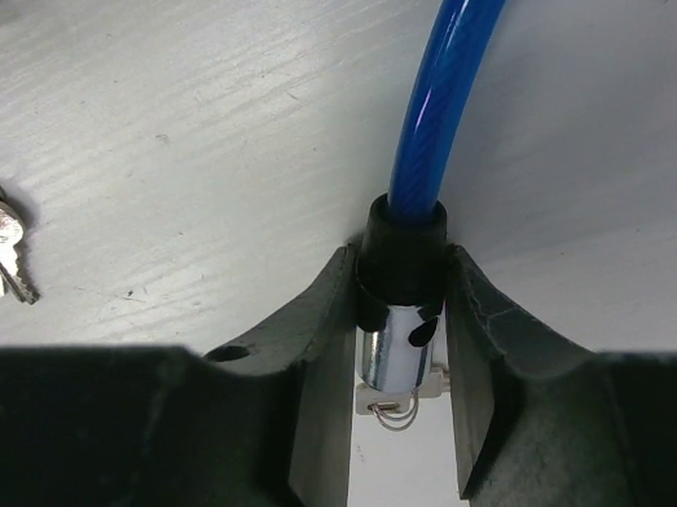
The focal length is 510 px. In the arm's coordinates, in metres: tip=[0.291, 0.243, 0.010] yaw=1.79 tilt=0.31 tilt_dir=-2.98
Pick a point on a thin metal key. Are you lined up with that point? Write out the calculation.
Thin metal key: at (9, 223)
Going straight down, the gripper lands at: (404, 255)
Gap right in the picture ≈ -0.111 m
Gap up in the picture ≈ 0.012 m
Picture right, in the arm's axes = (cos(yaw), sin(yaw)) = (cos(1.79), sin(1.79)) = (-0.217, 0.976)
Picture up, in the arm's axes = (-sin(yaw), cos(yaw)) = (-0.976, -0.217)
Move = gap right × picture right + gap up × picture up = -0.111 × (-0.217, 0.976) + 0.012 × (-0.976, -0.217) = (0.012, -0.111) m
Goal = tip + move = (0.291, 0.243) + (0.012, -0.111) = (0.303, 0.132) m
Distance to move = √(0.012² + (-0.111)²) = 0.112 m
Lined up (within 0.02 m)? 0.112 ≥ 0.02, so no
